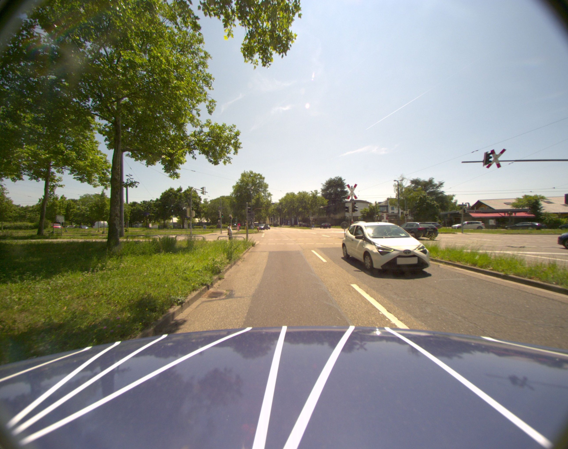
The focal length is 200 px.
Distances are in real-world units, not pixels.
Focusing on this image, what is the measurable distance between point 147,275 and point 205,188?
19.2 meters

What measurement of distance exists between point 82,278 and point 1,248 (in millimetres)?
4617

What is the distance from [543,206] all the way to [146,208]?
336 ft

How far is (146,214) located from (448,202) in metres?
101

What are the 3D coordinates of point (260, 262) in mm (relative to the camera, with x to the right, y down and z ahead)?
(-1055, 1531, 8621)

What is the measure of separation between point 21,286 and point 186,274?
3728 mm

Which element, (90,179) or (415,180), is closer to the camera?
(90,179)

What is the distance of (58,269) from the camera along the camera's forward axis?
6.04 meters

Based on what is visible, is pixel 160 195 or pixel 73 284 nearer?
pixel 73 284

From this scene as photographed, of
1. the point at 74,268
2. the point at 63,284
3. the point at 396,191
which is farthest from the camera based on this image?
the point at 396,191

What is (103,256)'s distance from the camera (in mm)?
7637

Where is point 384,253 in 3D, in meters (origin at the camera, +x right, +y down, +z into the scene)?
(3.10, 0.84, 6.25)

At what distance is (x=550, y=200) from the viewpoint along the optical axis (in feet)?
153

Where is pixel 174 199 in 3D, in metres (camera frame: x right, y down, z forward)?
(-29.96, -7.40, 53.91)

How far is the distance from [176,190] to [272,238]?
151 feet

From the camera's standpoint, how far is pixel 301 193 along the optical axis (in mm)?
77213

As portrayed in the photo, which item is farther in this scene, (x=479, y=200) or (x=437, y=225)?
(x=479, y=200)

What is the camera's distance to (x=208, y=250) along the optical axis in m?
10.3

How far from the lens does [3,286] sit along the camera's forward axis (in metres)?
4.87

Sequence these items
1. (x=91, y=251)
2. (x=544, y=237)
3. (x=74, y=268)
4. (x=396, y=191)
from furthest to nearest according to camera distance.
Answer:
(x=396, y=191) → (x=544, y=237) → (x=91, y=251) → (x=74, y=268)

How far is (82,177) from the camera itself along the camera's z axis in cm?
2127

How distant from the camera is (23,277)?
5701mm

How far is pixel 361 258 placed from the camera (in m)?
6.50
